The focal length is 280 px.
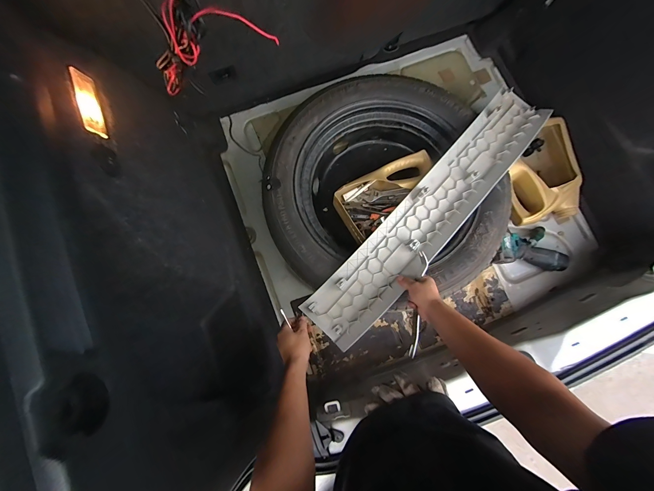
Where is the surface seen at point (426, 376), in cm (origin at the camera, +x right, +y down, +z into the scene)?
(27.1, 35.8, 77.7)

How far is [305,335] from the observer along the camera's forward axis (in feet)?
1.875

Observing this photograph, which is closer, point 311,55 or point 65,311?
point 65,311

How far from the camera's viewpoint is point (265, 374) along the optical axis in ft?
1.987

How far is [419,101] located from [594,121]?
469 millimetres

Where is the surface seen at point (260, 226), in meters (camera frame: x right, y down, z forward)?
(-0.202, -0.058, 0.860)

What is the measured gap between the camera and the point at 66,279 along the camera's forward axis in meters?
0.234

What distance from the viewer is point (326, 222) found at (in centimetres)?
84.6

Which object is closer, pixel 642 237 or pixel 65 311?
pixel 65 311

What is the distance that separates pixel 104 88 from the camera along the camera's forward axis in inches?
15.78

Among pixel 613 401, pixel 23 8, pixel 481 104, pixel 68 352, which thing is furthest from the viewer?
pixel 613 401

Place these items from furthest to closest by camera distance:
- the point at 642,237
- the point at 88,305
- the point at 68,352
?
the point at 642,237 → the point at 88,305 → the point at 68,352

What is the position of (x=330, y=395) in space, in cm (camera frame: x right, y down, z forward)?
(1.0, 38.5, 72.9)

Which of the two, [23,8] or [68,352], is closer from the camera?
[68,352]

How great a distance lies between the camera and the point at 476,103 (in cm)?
94.2

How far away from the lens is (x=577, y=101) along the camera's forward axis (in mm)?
775

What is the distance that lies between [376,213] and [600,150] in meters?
0.598

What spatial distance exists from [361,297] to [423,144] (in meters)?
0.495

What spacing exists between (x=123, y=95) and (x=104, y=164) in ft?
0.558

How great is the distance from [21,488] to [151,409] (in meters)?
0.161

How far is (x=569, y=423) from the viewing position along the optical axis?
321 mm

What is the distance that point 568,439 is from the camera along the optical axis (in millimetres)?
318

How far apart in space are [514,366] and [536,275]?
569 mm
